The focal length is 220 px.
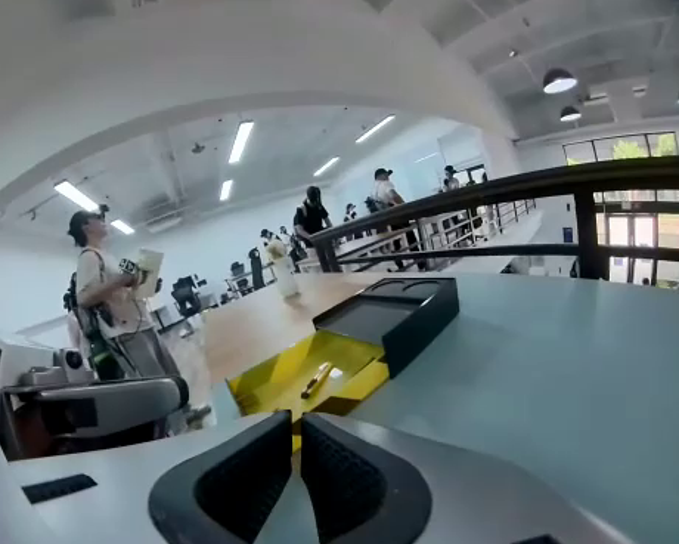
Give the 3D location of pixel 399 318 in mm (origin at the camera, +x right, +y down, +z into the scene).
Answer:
(104, 78, 378)

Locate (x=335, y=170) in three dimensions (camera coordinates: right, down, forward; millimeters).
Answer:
(-38, -2541, 5495)

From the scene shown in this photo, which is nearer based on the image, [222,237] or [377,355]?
[377,355]

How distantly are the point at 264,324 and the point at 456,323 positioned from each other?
615 millimetres

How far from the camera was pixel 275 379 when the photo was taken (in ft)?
1.288

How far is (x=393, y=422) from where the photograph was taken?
0.812ft

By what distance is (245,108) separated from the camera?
1.316 metres

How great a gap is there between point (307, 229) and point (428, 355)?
2.540 meters

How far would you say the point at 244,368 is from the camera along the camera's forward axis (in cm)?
48.0

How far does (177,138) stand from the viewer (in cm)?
265.2

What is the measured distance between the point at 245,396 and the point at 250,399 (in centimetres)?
1.8

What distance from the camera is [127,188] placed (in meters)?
2.840

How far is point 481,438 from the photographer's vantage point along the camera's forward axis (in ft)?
0.620

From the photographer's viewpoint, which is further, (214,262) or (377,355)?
(214,262)

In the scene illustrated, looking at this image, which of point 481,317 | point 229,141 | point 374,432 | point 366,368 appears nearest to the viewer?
point 374,432

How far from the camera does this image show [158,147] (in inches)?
100.95

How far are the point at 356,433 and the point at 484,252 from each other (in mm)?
873

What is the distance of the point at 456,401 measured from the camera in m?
0.252

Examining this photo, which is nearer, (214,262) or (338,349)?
(338,349)

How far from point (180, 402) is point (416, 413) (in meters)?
0.270

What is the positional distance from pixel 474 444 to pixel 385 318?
0.789ft

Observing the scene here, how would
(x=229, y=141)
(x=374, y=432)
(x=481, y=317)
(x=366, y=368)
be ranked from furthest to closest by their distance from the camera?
(x=229, y=141)
(x=481, y=317)
(x=366, y=368)
(x=374, y=432)

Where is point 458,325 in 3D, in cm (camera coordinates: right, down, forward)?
(23.7, 9.9, 41.8)
